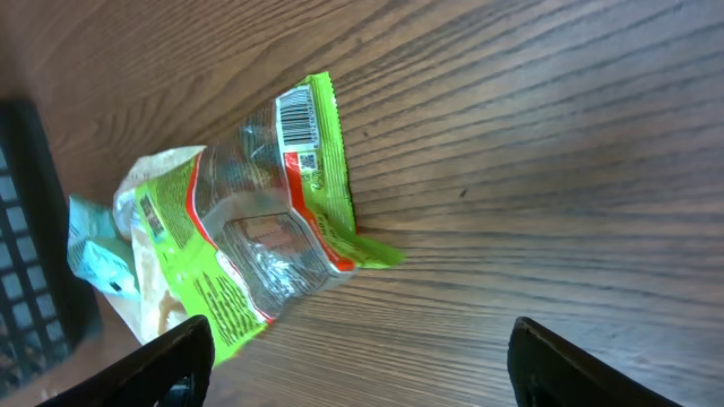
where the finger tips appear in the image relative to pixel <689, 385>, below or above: above
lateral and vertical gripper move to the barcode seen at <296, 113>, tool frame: 1.4 inches left and 1.2 inches up
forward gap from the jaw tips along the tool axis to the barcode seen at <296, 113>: 5.6 inches
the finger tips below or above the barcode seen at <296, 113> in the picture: below
